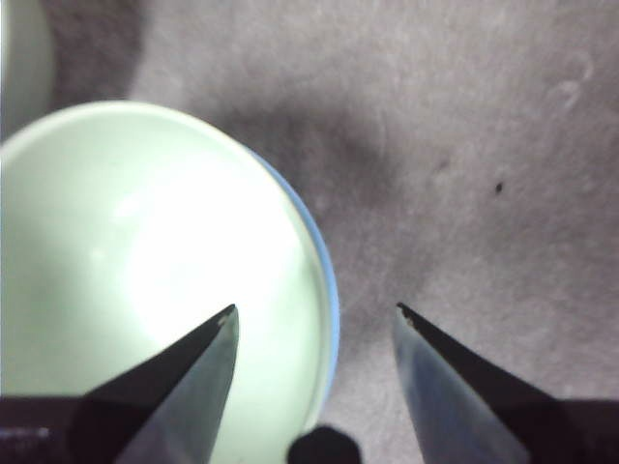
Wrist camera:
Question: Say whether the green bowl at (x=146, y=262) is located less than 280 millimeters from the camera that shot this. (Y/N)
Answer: Y

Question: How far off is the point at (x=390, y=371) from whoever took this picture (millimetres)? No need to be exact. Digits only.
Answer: 192

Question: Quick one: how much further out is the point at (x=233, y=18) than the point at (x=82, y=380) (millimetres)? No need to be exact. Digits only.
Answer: 28

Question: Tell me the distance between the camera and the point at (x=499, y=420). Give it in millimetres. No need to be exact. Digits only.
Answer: 74

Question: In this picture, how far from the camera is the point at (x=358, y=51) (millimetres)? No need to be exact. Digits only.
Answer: 195

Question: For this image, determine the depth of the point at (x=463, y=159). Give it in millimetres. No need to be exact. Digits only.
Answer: 187

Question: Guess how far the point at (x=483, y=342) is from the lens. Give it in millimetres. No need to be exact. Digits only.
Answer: 184

